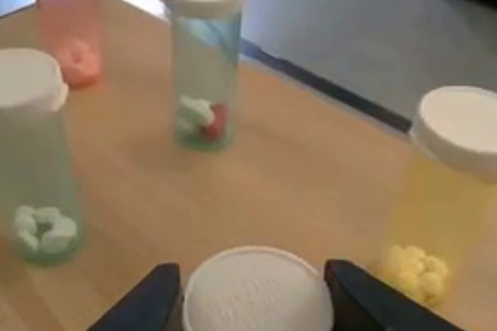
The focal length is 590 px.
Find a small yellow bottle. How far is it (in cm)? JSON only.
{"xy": [472, 136], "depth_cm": 13.5}
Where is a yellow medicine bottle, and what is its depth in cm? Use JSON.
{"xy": [256, 309], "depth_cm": 9.7}
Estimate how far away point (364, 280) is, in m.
0.096
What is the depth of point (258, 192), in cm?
21.1
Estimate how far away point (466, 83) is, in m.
2.024
